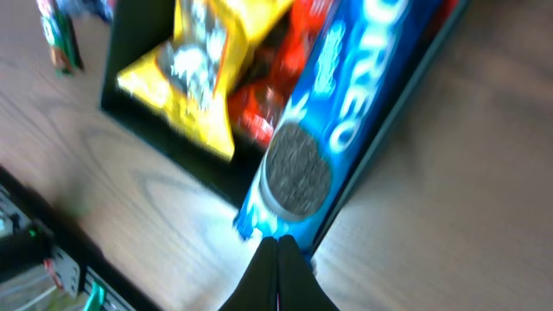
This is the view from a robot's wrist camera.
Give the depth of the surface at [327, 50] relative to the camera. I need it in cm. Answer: Looks like 12.9 cm.
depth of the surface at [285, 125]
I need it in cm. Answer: The surface at [285, 125] sits about 13.8 cm away.
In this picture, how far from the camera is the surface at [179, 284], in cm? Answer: The camera is 34.2 cm from the surface at [179, 284].
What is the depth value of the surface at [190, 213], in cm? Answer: Estimated at 31.0 cm.
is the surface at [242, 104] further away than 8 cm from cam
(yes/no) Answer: yes
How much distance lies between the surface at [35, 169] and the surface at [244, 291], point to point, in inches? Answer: 20.9 in or so.
